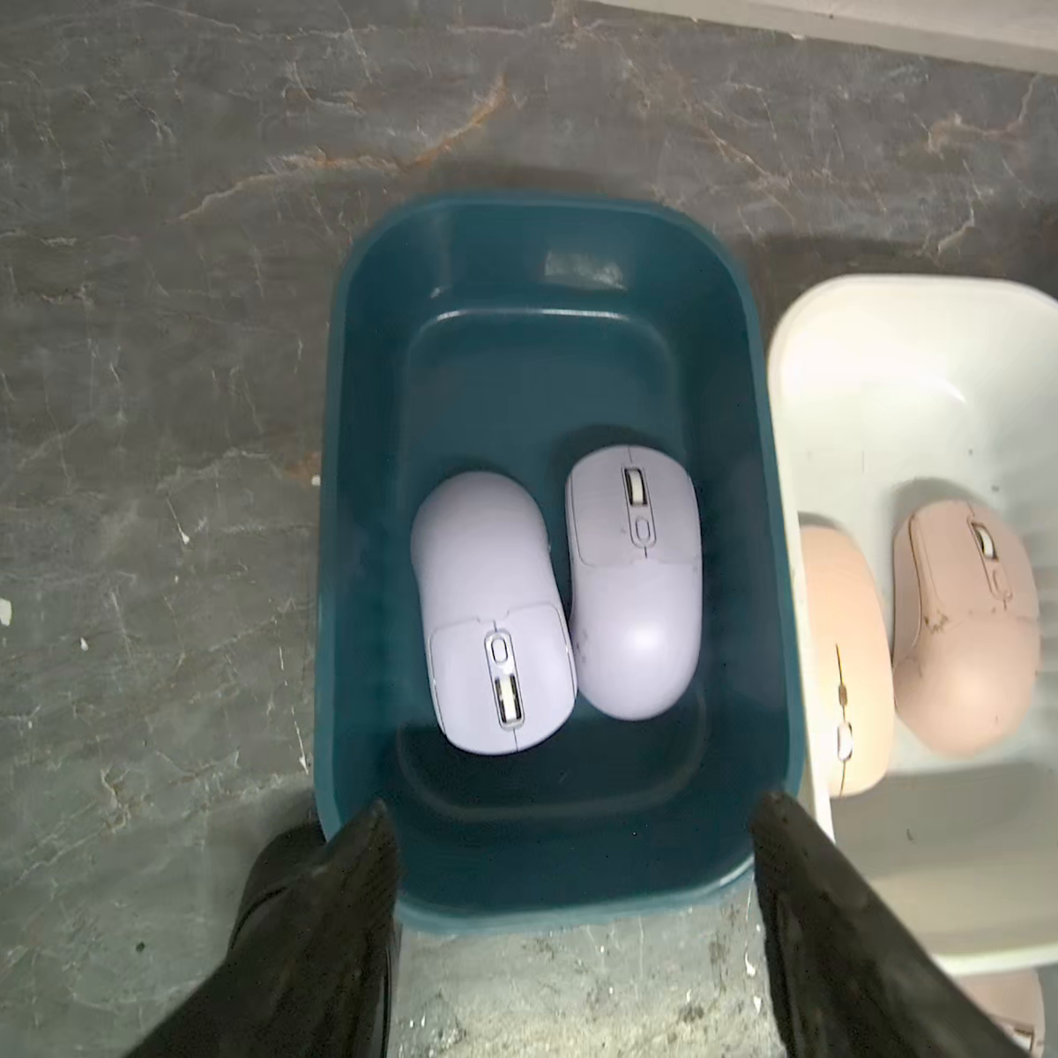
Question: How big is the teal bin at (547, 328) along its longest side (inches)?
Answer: 9.8 in

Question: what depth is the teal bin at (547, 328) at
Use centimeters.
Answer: 29.2 cm

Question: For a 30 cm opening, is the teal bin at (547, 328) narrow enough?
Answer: yes

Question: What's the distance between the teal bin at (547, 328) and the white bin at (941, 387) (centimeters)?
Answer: 20.6 cm

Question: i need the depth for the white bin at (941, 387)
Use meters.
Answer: 0.307 m

